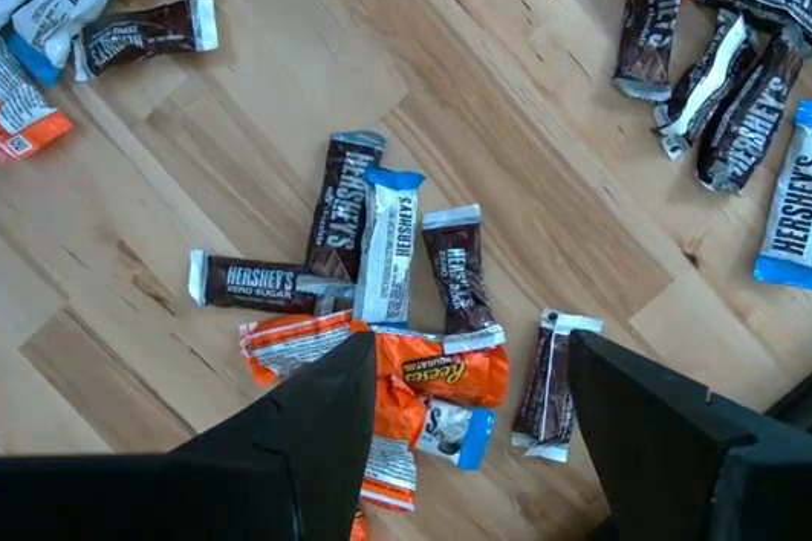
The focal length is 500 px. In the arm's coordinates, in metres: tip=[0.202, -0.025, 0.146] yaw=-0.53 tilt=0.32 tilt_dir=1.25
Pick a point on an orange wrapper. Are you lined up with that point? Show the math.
Orange wrapper: pixel (459, 378)
Spot straight below the gripper: (473, 291)
Gap right in the image: about -0.006 m
Gap up in the image: about -0.044 m
Image right, in the arm's axes = (cos(yaw), sin(yaw)) = (cos(-0.53), sin(-0.53)) = (0.863, -0.506)
Image up, in the arm's axes = (-sin(yaw), cos(yaw)) = (0.506, 0.863)
Move = gap right * image right + gap up * image up = -0.006 * (0.863, -0.506) + (-0.044) * (0.506, 0.863) = (-0.027, -0.035) m
Goal = tip + move = (0.202, -0.025) + (-0.027, -0.035) = (0.175, -0.060) m
Distance to move = sqrt((-0.027)^2 + (-0.035)^2) = 0.044 m
Lined up (within 0.02 m)? 0.044 >= 0.02, so no
